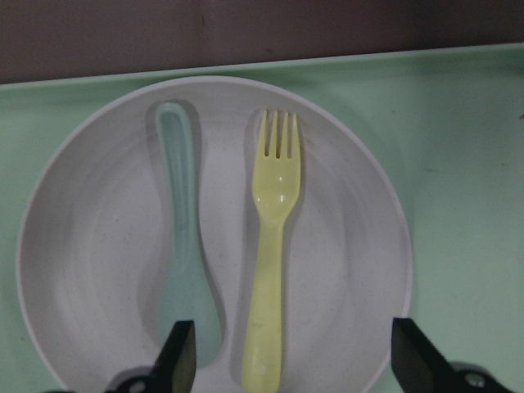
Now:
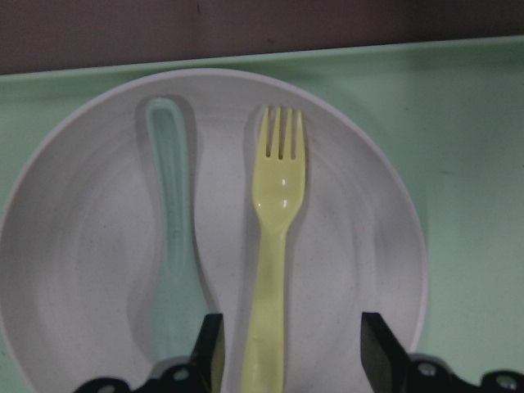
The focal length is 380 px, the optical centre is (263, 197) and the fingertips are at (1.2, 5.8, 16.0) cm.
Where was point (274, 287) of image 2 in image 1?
[272, 276]
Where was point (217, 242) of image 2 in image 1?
[220, 234]
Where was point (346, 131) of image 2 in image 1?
[337, 132]
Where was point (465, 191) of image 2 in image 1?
[449, 187]
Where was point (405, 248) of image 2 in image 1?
[392, 240]
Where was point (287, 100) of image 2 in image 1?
[284, 104]
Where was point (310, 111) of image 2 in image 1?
[305, 114]
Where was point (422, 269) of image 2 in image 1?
[408, 259]
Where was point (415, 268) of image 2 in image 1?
[401, 259]
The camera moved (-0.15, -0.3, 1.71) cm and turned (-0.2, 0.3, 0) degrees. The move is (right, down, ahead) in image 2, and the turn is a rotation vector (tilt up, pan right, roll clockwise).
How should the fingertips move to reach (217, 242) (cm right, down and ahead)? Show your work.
Same point in image 1: (220, 234)
Lens distortion: small
Without the rotation = (220, 234) rotated by (0.2, -0.3, 0) degrees = (218, 233)
Disparity in y = 233 − 242 = -9 px, too small to triangulate
Depth ≈ 19.6 cm
Right of the camera = (x − centre x) × depth ÷ focal length = (217 − 263) × 19.6 ÷ 380 = -2.4 cm
Down from the camera = (y − centre y) × depth ÷ focal length = (242 − 197) × 19.6 ÷ 380 = 2.3 cm
Offset = (right, down, depth) − fingertips = (-2.4, 2.3, 19.6) − (1.2, 5.8, 16.0) = (-3.6, -3.5, 3.6) cm
If I closed now, would that point be between the fingertips? no
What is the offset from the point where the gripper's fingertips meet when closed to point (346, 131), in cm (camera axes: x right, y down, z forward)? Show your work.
Same point in image 1: (337, 132)
Lens distortion: small
Without the rotation = (337, 132) rotated by (0.2, -0.3, 0) degrees = (335, 131)
Disparity in x = 335 − 346 = -11 px
Pixels from centre = 335 − 263 = 72 px
Depth = (focal length × move right − pixels from centre × move ahead) ÷ disparity = (380 × (-0.15) − 72 × 1.71) ÷ (-11) = (-57 − 123.12) ÷ (-11) = -180.12 ÷ (-11) = 16.4 cm
Right of the camera = (x − centre x) × depth ÷ focal length = (346 − 263) × 16.4 ÷ 380 = 3.6 cm
Down from the camera = (y − centre y) × depth ÷ focal length = (131 − 197) × 16.4 ÷ 380 = -2.8 cm
Offset = (right, down, depth) − fingertips = (3.6, -2.8, 16.4) − (1.2, 5.8, 16.0) = (2.4, -8.6, 0.4) cm
If I closed now, would that point be between the fingertips? no
